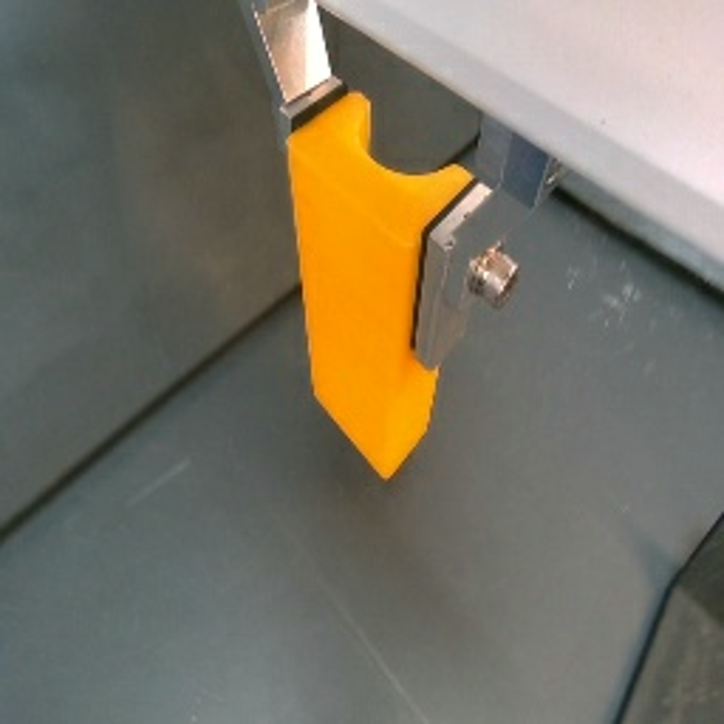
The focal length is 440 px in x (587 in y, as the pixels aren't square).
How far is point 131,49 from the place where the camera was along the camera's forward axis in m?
0.20

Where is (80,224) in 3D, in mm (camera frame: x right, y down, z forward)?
(-122, -46, 196)

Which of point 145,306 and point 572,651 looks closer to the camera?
point 572,651

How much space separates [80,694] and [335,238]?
158 millimetres

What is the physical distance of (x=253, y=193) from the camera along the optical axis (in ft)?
0.78

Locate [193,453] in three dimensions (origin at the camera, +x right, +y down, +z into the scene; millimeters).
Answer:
(-77, 33, 211)

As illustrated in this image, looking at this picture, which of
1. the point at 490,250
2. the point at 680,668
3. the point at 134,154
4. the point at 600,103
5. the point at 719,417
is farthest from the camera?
the point at 719,417

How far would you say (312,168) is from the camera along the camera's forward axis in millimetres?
123

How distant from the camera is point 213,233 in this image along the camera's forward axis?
227mm

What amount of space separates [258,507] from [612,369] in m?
0.20

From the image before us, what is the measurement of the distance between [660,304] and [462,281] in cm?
22.1

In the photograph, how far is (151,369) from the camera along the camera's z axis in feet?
0.70

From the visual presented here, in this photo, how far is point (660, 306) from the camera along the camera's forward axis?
26.4cm

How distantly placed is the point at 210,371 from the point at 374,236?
0.15 meters

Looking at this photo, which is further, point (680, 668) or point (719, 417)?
point (719, 417)

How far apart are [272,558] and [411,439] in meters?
0.07

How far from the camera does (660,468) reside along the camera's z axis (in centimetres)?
21.3

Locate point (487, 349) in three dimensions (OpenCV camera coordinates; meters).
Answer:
(0.075, -0.005, 0.246)

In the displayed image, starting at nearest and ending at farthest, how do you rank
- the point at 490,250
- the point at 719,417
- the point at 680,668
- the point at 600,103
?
the point at 600,103 < the point at 490,250 < the point at 680,668 < the point at 719,417

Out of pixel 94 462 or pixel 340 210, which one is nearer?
pixel 340 210

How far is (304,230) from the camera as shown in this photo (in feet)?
0.46

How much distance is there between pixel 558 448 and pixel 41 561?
0.782 feet

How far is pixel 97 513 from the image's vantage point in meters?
0.20
